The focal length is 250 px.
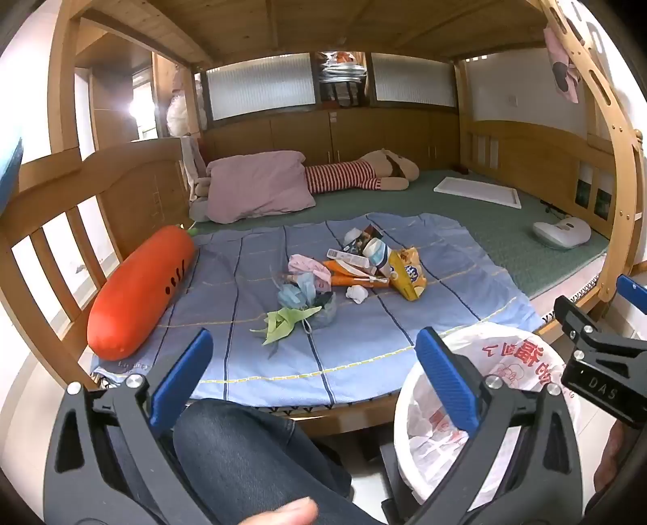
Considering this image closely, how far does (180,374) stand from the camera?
78 mm

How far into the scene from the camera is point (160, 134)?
1383 mm

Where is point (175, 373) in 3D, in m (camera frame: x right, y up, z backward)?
(-0.052, -0.042, -0.075)

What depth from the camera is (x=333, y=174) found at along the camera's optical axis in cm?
126.9

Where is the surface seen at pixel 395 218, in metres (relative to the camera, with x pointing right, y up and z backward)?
(0.290, 0.150, -0.846)

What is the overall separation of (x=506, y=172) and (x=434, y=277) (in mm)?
1320

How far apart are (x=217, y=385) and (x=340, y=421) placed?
207 millimetres

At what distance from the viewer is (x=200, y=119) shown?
4.292 ft

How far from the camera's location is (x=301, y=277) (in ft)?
1.624

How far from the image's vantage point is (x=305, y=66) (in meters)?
1.304

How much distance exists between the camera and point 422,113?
145.0cm

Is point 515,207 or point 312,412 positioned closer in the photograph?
point 312,412

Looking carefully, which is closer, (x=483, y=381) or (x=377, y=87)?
(x=483, y=381)

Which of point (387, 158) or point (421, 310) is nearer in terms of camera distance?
point (421, 310)

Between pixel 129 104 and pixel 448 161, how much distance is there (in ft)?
11.842

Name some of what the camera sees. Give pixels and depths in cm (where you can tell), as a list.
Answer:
- pink pillow (259, 185): 108.3 cm
- striped plush (356, 177): 127.1 cm
- yellow snack bag (408, 274): 50.0 cm
- white board (477, 190): 113.4 cm
- bin (465, 360)
- orange carrot plush (142, 290): 44.0 cm

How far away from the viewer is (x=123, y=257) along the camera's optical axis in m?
0.600

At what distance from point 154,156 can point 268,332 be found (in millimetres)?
884
